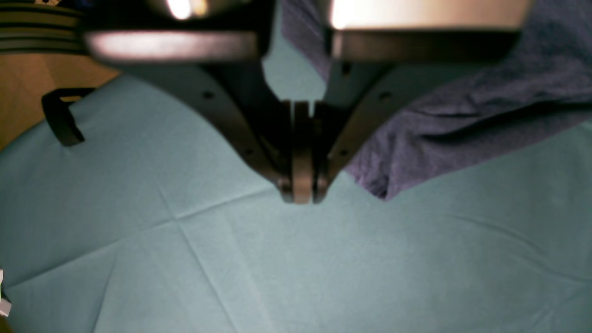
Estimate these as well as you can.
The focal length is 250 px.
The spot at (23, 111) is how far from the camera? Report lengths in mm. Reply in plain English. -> From the viewpoint of this photo, the spot at (23, 111) is 1029 millimetres away.
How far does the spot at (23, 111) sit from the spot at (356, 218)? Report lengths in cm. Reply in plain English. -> The real-world distance between the spot at (356, 218) and the spot at (23, 111) is approximately 146.7 centimetres.
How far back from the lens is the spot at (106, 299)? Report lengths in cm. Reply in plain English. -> In this image, the depth of the spot at (106, 299) is roughly 36.1 centimetres.
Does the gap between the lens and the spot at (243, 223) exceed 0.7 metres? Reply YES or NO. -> NO
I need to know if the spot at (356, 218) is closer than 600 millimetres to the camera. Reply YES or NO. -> YES
